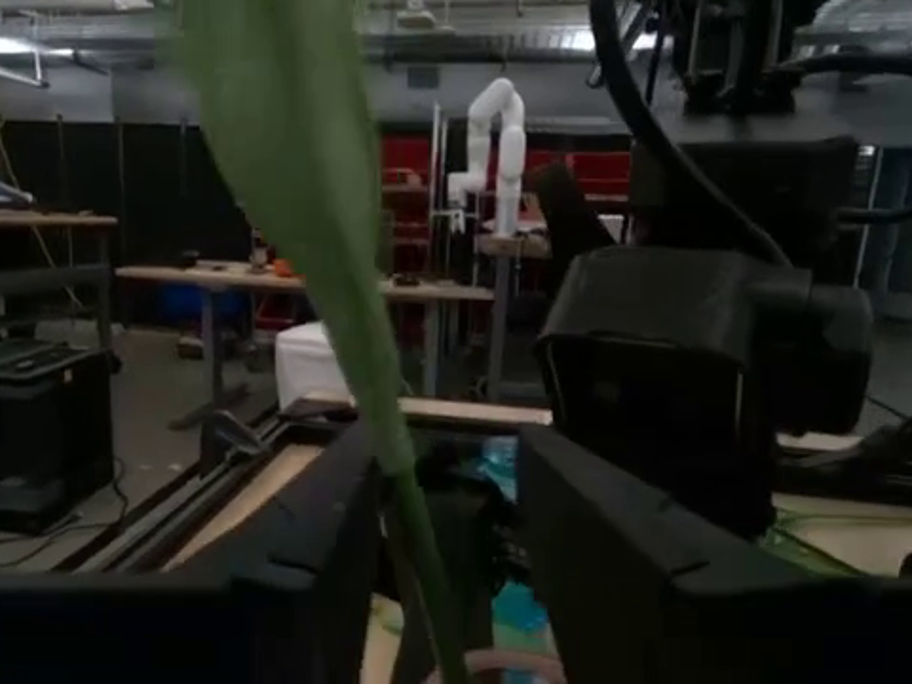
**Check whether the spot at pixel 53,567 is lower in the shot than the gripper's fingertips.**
yes

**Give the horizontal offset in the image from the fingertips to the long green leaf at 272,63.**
left: 3.0 cm

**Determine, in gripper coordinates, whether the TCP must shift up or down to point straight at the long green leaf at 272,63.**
up

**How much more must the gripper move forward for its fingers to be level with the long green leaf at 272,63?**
about 0.8 cm

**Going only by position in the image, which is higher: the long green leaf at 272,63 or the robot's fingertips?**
the long green leaf at 272,63

